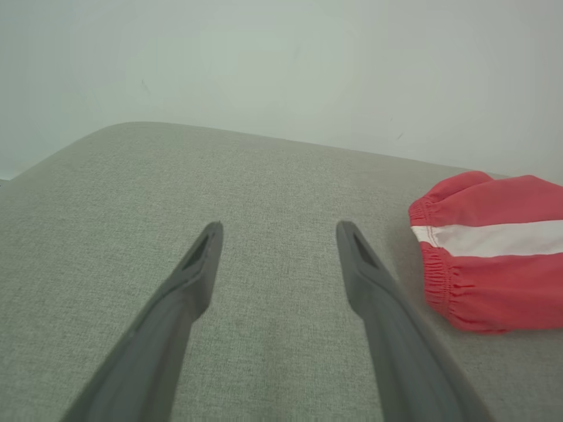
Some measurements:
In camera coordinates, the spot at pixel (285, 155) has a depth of 42.2 cm.
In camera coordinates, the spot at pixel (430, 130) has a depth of 67.1 cm.
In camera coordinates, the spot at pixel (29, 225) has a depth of 24.5 cm.
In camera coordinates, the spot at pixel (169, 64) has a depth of 61.4 cm.
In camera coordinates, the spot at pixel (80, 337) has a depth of 17.7 cm.
